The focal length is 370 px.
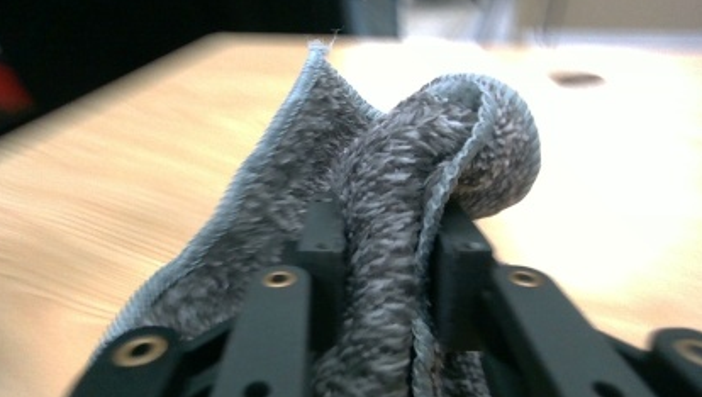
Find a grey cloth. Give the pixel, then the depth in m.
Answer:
(465, 139), 0.085 m

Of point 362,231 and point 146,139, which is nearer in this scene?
point 362,231

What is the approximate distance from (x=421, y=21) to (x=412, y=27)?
0.146 metres

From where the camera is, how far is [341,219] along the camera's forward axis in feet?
0.291

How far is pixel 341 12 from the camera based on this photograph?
1.392 meters

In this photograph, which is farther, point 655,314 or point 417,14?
point 417,14

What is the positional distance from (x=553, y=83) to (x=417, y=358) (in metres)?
0.368

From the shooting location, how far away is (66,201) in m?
0.313

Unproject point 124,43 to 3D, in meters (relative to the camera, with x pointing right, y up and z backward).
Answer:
(-0.655, 0.449, -1.056)

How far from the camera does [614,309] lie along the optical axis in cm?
17.6

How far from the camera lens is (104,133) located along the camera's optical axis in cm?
40.9

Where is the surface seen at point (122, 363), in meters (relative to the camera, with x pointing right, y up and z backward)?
(-0.033, -0.024, -0.053)

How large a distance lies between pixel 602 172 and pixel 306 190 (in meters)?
0.233

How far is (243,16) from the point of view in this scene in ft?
4.609

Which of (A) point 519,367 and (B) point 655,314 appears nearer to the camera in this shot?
(A) point 519,367

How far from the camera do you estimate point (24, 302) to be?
230 mm

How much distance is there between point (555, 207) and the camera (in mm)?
233

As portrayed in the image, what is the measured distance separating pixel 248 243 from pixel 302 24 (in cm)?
146.8
